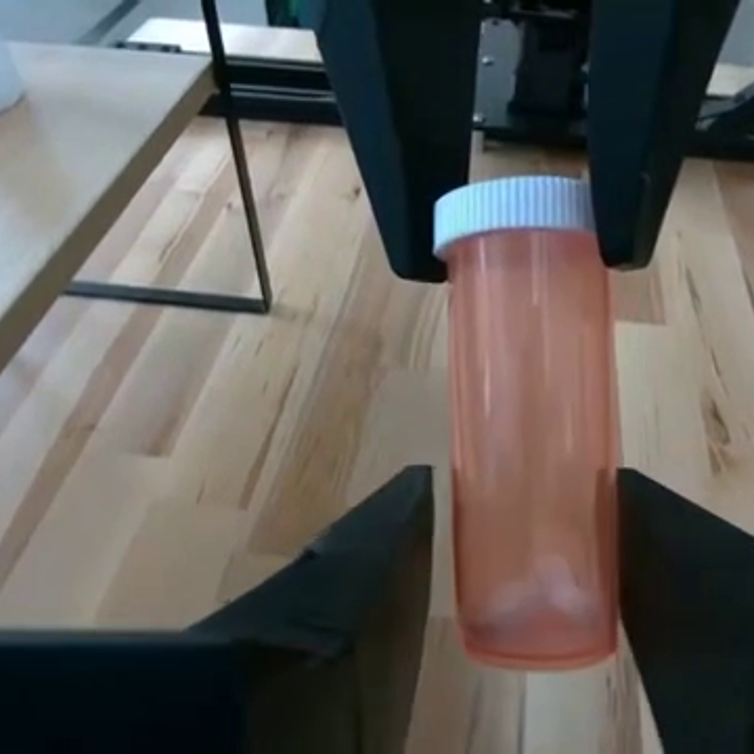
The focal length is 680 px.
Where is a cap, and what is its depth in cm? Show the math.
Position in the image: (541, 202)
Opposite edges: (434, 223), (589, 197)
Span in the image = √((589 − 434)² + (223 − 197)²) = 157 px
Physical span ≈ 2.2 cm
Depth = focal length × physical span ÷ span in the image = 680 × 2.2 ÷ 157 = 9.5 cm
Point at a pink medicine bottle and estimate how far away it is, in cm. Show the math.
Position in the image: (518, 250)
Opposite edges: (518, 179), (546, 668)
Span in the image = √((546 − 518)² + (668 − 179)²) = 490 px
Physical span ≈ 6.7 cm
Depth = focal length × physical span ÷ span in the image = 680 × 6.7 ÷ 490 = 9.3 cm
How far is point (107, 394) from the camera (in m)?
0.358
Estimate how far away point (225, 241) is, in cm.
45.0
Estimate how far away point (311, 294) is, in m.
0.419
